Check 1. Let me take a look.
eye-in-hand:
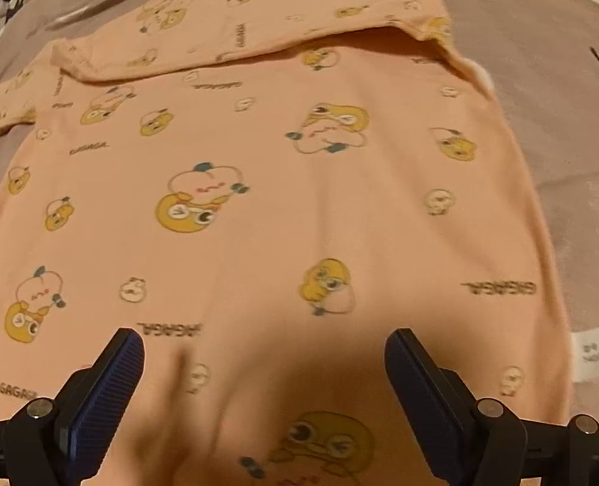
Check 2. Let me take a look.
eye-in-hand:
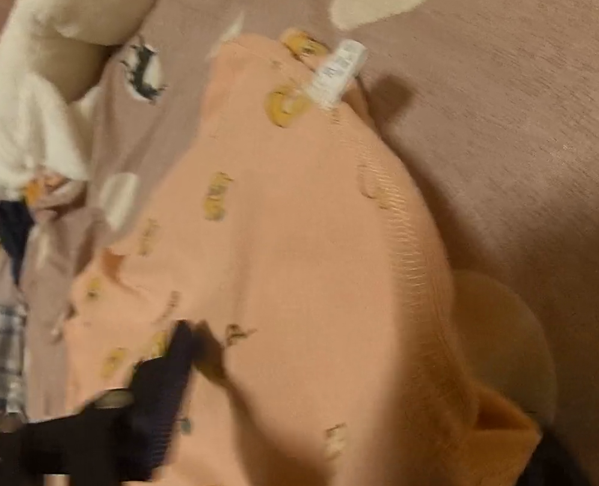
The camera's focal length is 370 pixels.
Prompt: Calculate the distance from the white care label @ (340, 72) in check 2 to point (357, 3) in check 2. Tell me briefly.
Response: Looks like 3.6 inches.

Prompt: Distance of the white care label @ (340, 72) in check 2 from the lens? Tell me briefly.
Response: Roughly 4.3 inches from the viewpoint.

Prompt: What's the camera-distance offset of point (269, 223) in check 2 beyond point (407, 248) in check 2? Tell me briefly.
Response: Looks like 1.7 inches.

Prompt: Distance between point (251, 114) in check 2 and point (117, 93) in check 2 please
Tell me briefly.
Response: Approximately 13.7 inches.

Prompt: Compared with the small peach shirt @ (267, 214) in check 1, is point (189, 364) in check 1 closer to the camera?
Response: Yes.

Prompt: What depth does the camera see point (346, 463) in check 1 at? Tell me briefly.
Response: Estimated at 4.6 inches.

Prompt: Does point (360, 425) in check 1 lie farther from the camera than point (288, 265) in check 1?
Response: No.

